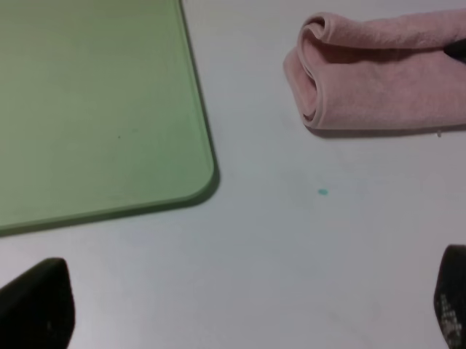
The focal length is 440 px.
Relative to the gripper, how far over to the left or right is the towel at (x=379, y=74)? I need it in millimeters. right: 124 mm
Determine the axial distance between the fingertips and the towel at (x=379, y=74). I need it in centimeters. ~29 cm
